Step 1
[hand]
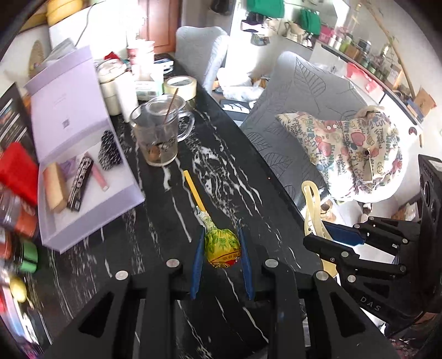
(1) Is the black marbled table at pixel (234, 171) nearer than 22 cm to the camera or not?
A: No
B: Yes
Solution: A
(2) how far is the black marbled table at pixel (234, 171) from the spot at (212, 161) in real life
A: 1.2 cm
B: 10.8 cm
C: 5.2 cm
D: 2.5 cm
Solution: C
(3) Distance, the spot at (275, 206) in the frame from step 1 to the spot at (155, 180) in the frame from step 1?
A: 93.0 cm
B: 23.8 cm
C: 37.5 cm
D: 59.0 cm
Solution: B
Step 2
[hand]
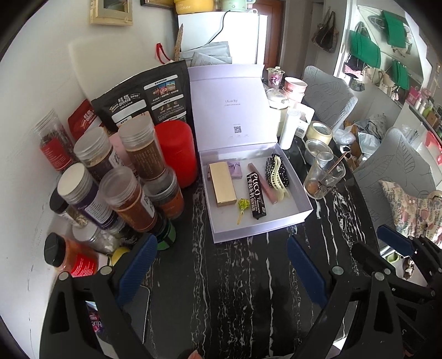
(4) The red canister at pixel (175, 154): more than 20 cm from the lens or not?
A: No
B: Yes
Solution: B
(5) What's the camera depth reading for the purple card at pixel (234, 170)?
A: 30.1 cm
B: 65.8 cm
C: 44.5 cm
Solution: C
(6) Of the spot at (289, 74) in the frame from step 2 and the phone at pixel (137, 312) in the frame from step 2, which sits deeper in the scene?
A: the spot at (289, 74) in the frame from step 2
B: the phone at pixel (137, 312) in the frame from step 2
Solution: A
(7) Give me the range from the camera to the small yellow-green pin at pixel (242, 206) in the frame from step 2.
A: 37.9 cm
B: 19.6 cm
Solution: A
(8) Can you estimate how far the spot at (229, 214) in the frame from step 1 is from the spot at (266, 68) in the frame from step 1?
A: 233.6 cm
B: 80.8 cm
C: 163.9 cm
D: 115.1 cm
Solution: A
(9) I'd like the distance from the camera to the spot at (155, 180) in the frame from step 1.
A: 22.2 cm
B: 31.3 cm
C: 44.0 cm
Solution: B
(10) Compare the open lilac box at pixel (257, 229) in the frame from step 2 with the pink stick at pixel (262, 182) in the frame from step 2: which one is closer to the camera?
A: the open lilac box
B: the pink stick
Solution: A
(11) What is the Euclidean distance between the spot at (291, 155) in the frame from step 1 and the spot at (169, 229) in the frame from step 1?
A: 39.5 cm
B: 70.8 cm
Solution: A
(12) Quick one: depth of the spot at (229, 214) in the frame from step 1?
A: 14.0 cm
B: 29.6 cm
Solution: B
